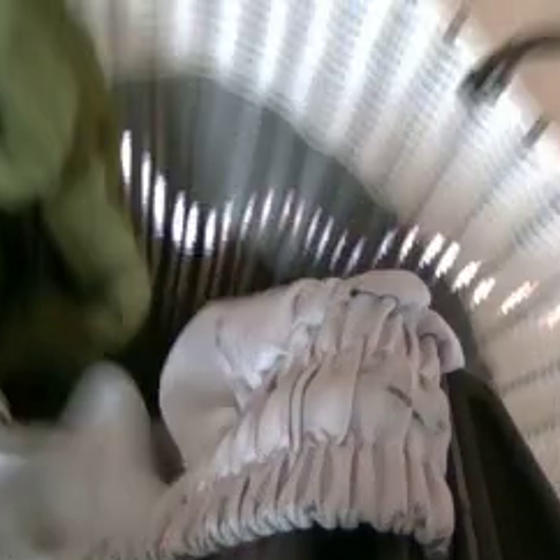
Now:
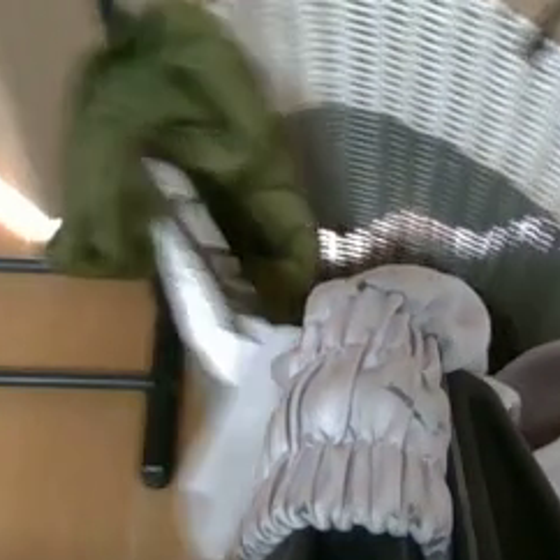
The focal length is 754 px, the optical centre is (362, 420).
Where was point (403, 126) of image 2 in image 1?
[289, 131]
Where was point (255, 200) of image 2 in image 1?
[58, 233]
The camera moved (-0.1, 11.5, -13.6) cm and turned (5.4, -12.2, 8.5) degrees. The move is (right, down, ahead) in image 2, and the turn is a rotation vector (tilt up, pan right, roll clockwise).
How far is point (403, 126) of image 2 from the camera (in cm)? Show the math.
In image 1: (289, 131)
Lens distortion: small
Without the rotation = (289, 131) rotated by (-5.4, 12.2, -8.5) degrees = (414, 212)
Parallax in y = 212 − 126 = 86 px
Pixels from centre = 212 − 420 = -208 px
Depth = (focal length × move down − pixels from centre × move ahead) / parallax = (754 × 11.5 − (-208) × (-13.6)) / 86 = (8671 − 2828.8) / 86 = 5842.2 / 86 = 67.9 cm
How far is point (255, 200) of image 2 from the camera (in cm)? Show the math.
In image 1: (58, 233)
Lens distortion: small
Without the rotation = (58, 233) rotated by (-5.4, 12.2, -8.5) degrees = (218, 348)
Parallax in y = 348 − 200 = 148 px
Pixels from centre = 348 − 420 = -72 px
Depth = (focal length × move down − pixels from centre × move ahead) / parallax = (754 × 11.5 − (-72) × (-13.6)) / 148 = (8671 − 979.2) / 148 = 7691.8 / 148 = 52.0 cm
